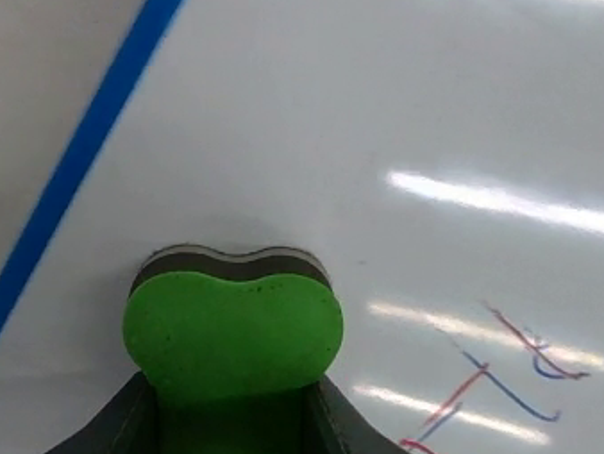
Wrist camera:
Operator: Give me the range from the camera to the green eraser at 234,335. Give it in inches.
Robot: 4.9 inches.
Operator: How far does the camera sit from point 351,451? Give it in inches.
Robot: 3.8 inches.
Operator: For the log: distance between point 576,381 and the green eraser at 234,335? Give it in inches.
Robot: 3.0 inches.
